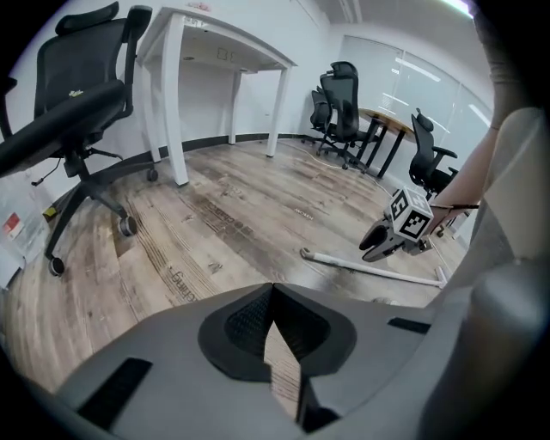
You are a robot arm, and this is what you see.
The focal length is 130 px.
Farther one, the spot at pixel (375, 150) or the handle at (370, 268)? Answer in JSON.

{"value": "spot at pixel (375, 150)"}

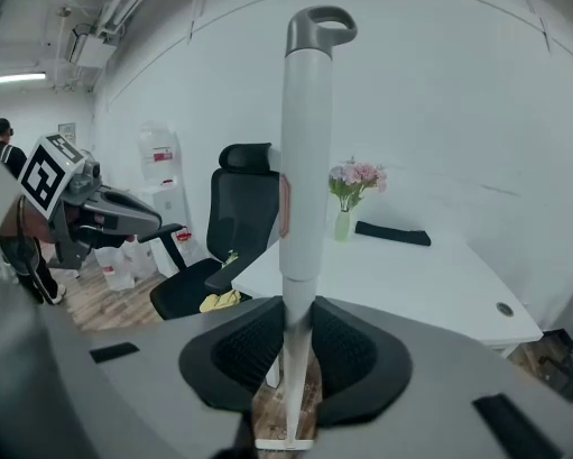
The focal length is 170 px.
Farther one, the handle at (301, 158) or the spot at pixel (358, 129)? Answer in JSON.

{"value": "spot at pixel (358, 129)"}

